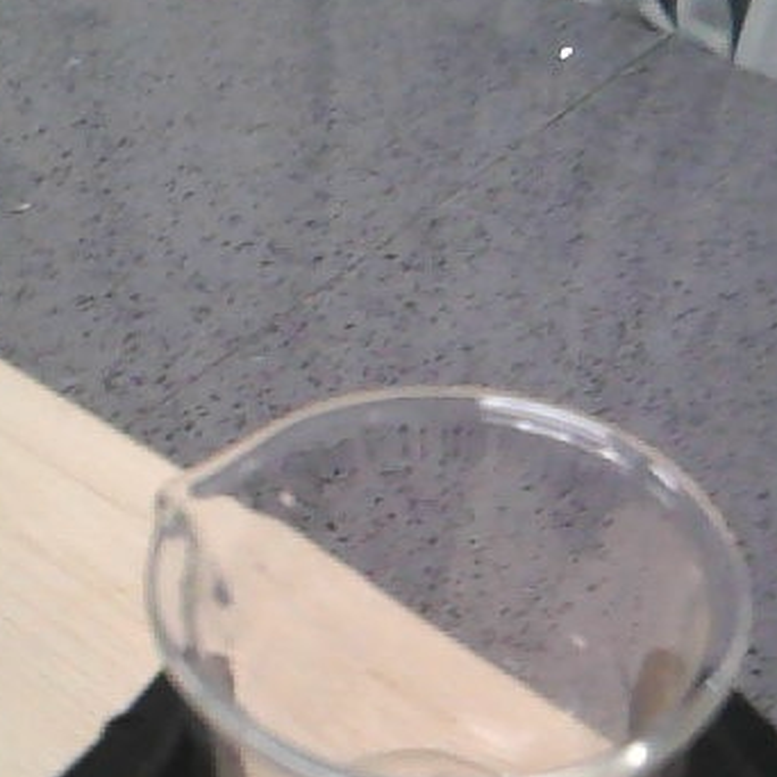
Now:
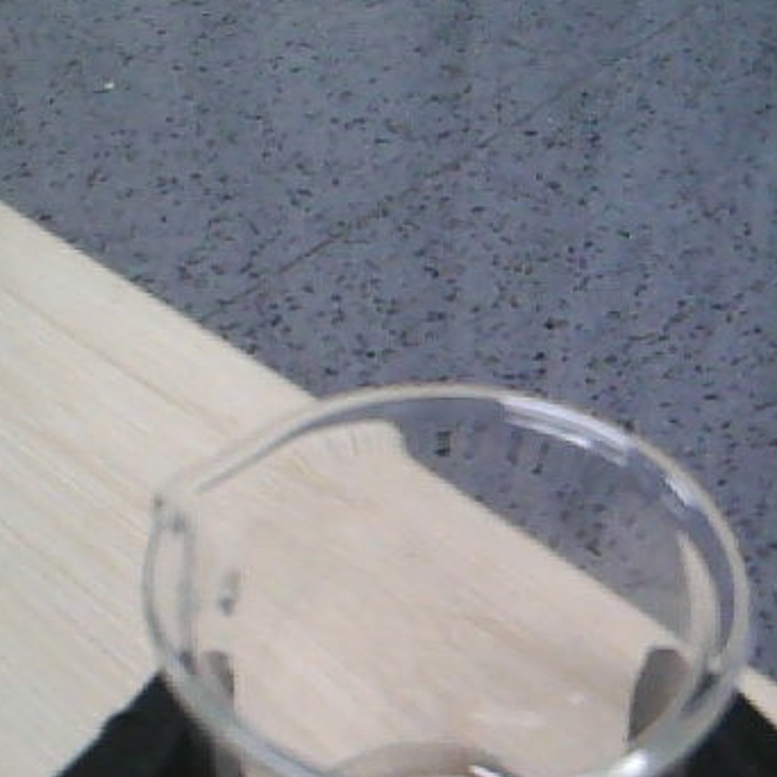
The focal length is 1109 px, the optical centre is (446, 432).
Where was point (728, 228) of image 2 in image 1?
[548, 344]
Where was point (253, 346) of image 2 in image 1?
[172, 449]
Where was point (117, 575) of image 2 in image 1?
[90, 651]
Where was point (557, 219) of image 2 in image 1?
[414, 335]
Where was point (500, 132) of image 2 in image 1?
[366, 256]
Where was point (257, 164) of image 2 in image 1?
[163, 283]
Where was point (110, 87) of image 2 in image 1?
[26, 208]
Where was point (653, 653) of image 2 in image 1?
moved
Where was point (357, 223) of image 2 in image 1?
[251, 338]
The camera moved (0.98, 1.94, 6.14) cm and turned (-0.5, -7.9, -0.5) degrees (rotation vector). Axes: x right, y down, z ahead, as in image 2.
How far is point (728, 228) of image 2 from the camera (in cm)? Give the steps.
Match in image 1: (548, 344)
Lens distortion: small
Without the rotation = (548, 344) rotated by (0.5, 7.9, 0.5) degrees = (706, 334)
Shift in y = 334 - 228 = 106 px
Pixels from centre = 334 - 432 = -98 px
Depth = (focal length * move down - pixels from centre * move ahead) / shift = (1109 * 1.94 - (-98) * 6.14) / 106 = (2151.46 - (-601.72)) / 106 = 2753.18 / 106 = 26.0 cm
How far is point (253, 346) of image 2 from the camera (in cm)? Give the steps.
Match in image 1: (172, 449)
Lens distortion: small
Without the rotation = (172, 449) rotated by (0.5, 7.9, 0.5) degrees = (330, 437)
Shift in y = 437 - 346 = 91 px
Pixels from centre = 437 - 432 = 5 px
Depth = (focal length * move down - pixels from centre * move ahead) / shift = (1109 * 1.94 - 5 * 6.14) / 91 = (2151.46 - 30.7) / 91 = 2120.76 / 91 = 23.3 cm
